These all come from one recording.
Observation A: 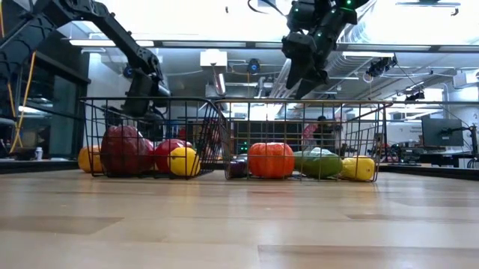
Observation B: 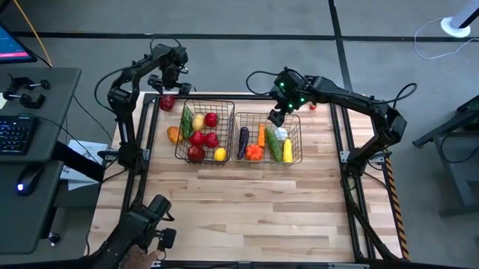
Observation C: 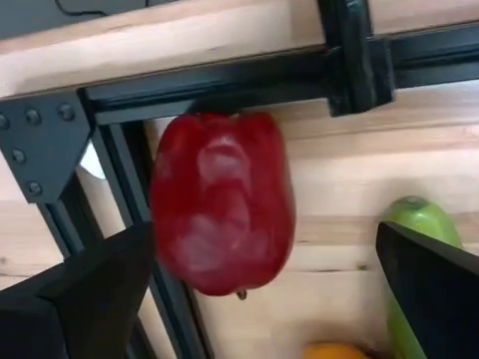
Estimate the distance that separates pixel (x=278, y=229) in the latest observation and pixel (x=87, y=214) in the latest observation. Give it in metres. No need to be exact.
0.13 m
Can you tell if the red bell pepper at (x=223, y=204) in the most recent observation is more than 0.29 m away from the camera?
no
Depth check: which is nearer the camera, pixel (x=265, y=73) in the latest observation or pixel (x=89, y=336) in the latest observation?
pixel (x=89, y=336) in the latest observation
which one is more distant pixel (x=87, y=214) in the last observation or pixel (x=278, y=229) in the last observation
pixel (x=87, y=214) in the last observation
